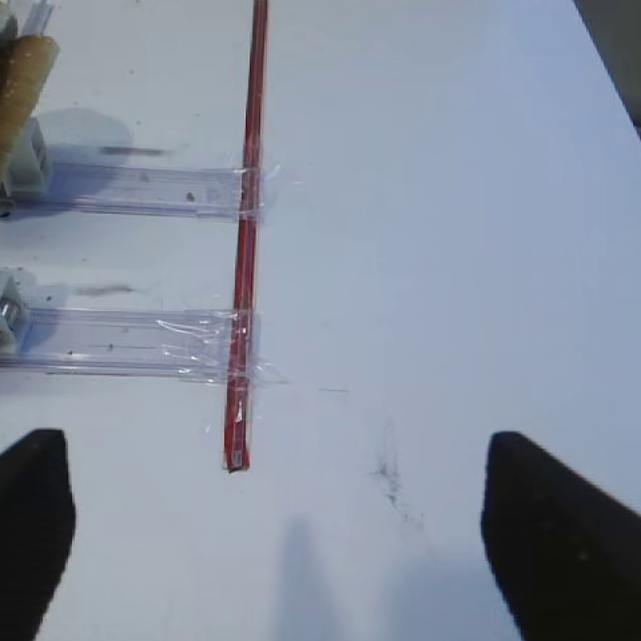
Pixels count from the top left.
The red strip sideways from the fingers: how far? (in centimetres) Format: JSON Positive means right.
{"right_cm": -1.8}
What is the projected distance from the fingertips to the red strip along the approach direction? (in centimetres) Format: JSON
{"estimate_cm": 17.8}
